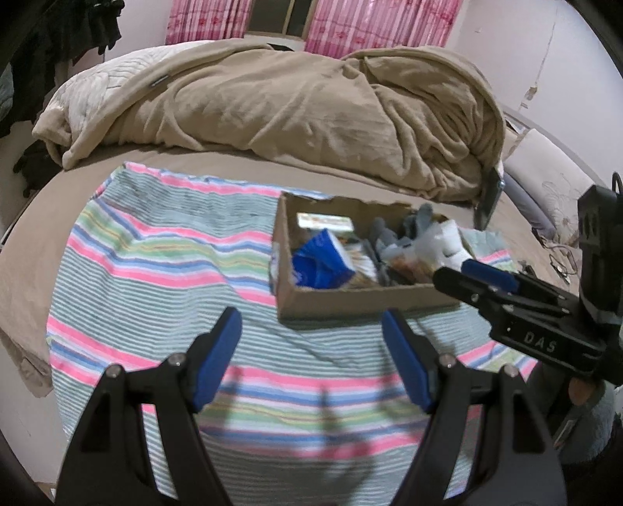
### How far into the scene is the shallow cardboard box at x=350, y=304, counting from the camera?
~21.5 cm

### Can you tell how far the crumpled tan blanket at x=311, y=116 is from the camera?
~42.3 cm

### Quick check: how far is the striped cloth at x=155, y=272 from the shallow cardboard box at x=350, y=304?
~21.3 cm

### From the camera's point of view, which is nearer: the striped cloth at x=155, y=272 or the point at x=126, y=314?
the point at x=126, y=314

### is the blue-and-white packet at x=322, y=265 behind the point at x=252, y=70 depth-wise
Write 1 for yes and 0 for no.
0

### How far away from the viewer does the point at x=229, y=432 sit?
~12.6 cm

